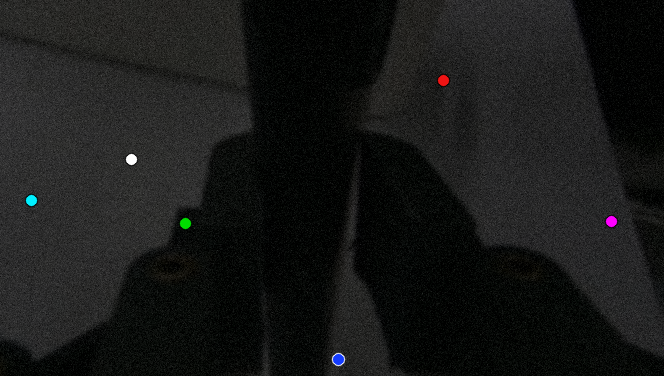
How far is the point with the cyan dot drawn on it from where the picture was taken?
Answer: 0.217 m
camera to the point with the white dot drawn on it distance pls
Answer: 0.243 m
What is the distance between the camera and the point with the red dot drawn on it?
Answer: 0.327 m
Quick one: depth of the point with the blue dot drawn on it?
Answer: 0.195 m
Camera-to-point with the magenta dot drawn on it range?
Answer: 0.264 m
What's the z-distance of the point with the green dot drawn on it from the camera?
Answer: 0.089 m
